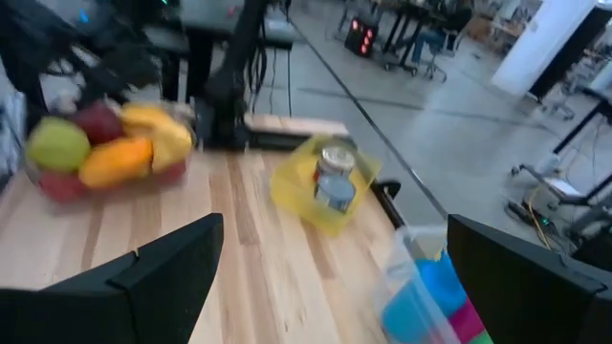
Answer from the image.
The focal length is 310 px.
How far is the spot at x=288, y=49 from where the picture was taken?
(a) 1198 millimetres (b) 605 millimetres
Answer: (a)
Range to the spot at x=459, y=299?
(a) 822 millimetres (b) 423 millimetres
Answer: (b)
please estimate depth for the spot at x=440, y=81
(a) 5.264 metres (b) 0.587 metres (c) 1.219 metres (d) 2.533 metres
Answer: (a)
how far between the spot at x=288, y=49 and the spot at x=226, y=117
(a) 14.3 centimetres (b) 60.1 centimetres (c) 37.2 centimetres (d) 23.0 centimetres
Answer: (b)
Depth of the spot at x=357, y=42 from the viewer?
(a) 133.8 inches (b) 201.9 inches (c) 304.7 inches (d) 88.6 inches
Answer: (b)
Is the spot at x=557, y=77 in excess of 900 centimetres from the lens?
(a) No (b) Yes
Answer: (a)
